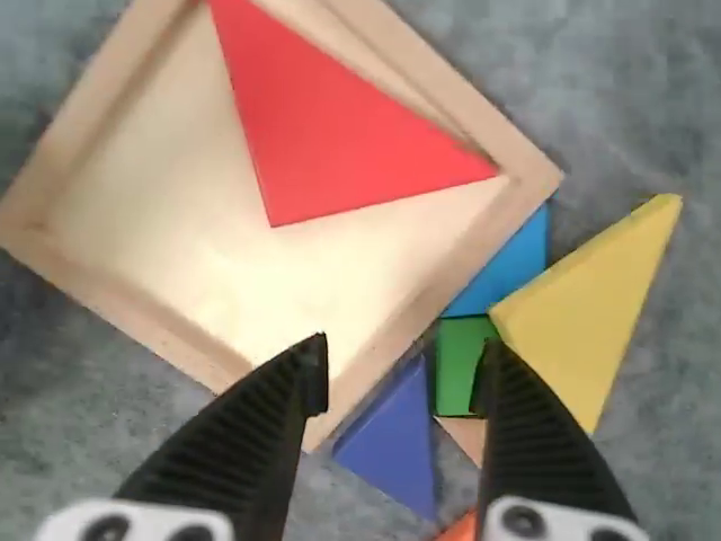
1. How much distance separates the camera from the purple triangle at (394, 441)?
It's roughly 0.170 metres from the lens.
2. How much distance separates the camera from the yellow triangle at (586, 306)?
It's roughly 0.154 metres from the lens.
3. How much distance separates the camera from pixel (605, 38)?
It's roughly 0.147 metres from the lens.
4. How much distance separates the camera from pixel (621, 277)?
It's roughly 0.155 metres from the lens.
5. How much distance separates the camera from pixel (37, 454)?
It's roughly 0.176 metres from the lens.
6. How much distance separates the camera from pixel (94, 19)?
It's roughly 0.140 metres from the lens.
